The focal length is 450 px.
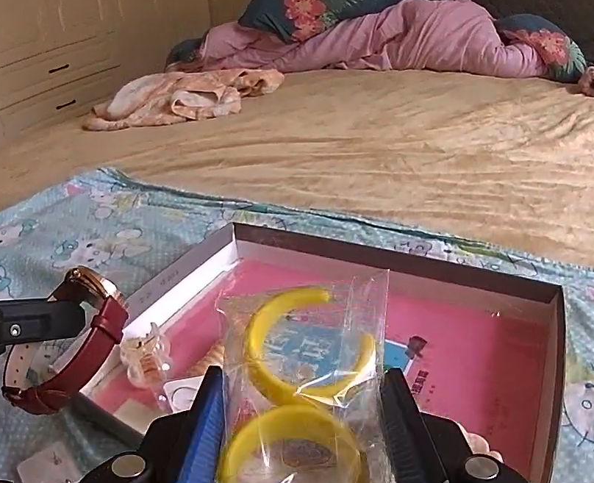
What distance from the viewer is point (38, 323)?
0.183m

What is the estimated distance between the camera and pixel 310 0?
1312 millimetres

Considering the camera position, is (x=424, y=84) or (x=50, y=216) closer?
(x=50, y=216)

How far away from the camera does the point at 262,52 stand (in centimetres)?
146.2

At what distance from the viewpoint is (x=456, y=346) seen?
1.010 ft

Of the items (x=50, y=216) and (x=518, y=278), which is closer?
(x=518, y=278)

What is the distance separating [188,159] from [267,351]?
671 millimetres

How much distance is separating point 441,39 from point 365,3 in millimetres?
283

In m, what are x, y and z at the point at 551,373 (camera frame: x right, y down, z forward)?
(0.165, 0.083, 0.250)

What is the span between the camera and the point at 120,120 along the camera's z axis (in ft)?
3.576

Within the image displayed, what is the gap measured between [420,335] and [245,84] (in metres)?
1.021

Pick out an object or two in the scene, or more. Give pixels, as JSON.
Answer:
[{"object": "watch", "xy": [79, 334]}, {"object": "clear plastic bag", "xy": [309, 412]}]

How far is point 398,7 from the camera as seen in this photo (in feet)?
4.426

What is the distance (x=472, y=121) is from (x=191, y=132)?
1.829 feet

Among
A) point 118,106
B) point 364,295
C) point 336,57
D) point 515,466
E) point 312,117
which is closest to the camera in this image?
point 364,295

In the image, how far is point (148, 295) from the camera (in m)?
0.350

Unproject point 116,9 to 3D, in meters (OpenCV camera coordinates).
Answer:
(-1.038, -1.352, 2.210)

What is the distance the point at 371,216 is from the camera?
497mm
